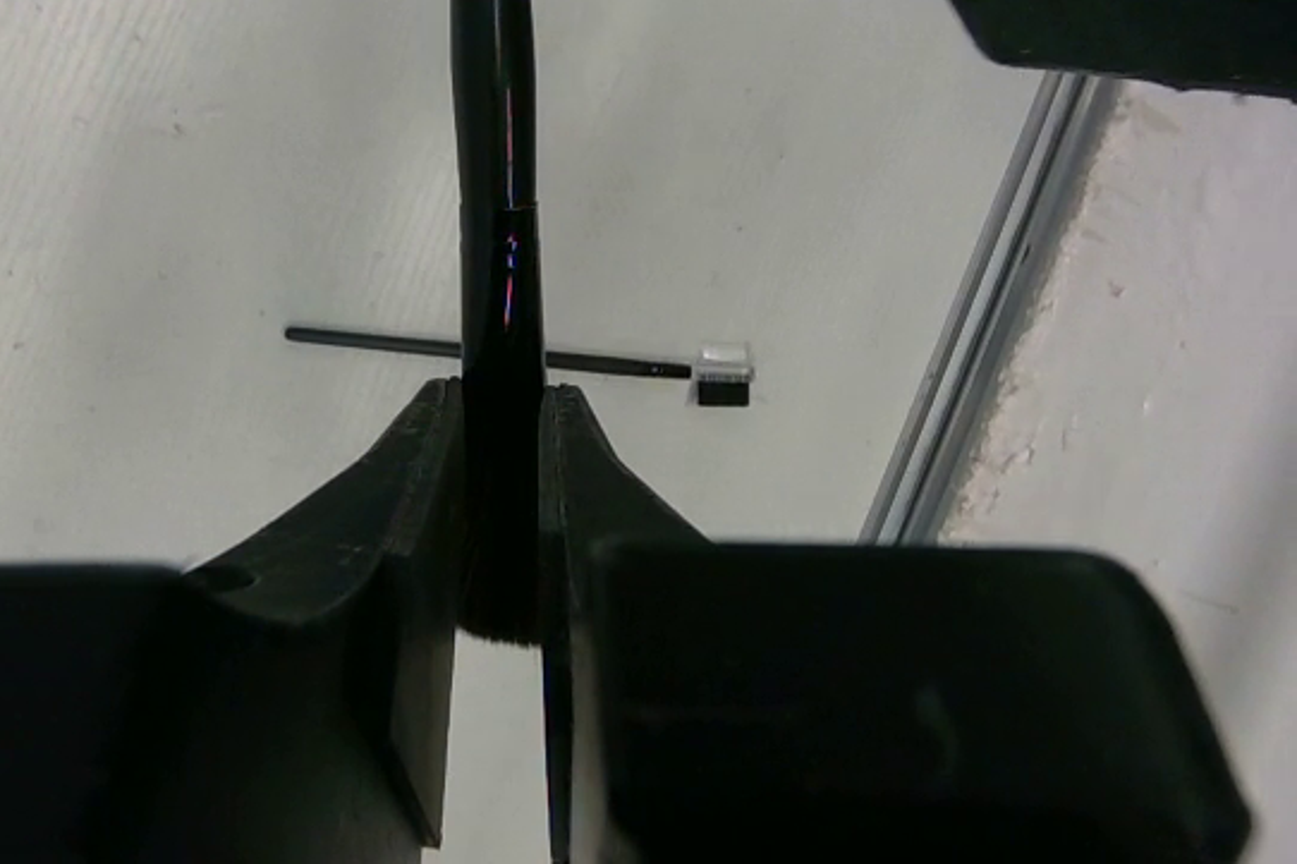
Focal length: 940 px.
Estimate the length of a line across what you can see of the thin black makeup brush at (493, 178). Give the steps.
Actual span ≈ 1.0 cm
Endpoints: (460, 179), (535, 178)
Apparent span = sqrt((535 - 460)^2 + (179 - 178)^2) = 75 px
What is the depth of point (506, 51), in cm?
12.2
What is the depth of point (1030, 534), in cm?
42.6
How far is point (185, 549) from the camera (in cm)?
29.3
